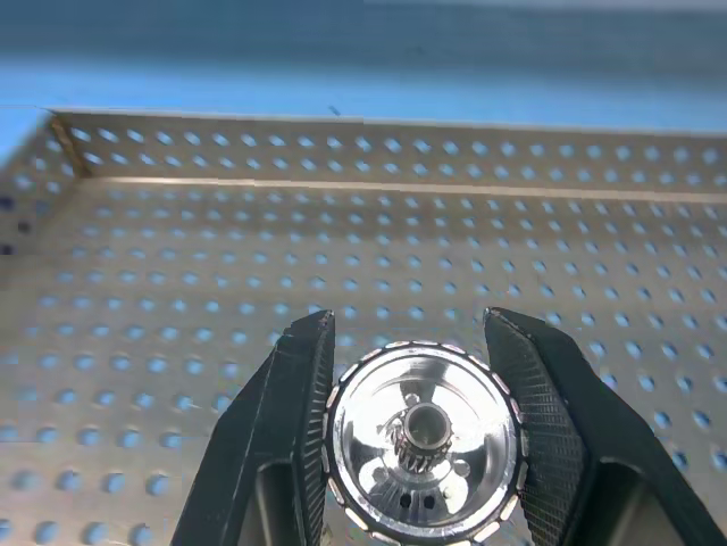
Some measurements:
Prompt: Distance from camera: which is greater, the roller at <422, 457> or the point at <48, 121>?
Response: Comparing how far the roller at <422, 457> and the point at <48, 121> are from the camera, the farther is the point at <48, 121>.

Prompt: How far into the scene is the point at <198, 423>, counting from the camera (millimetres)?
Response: The distance from the camera to the point at <198, 423> is 172 mm.

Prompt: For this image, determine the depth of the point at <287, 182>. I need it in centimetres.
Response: The camera is separated from the point at <287, 182> by 26.1 cm.

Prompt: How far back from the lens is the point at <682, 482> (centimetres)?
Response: In camera coordinates, the point at <682, 482> has a depth of 5.6 cm.

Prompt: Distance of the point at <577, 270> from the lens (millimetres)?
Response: The point at <577, 270> lies at roughly 228 mm from the camera.

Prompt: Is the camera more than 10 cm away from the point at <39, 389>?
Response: yes

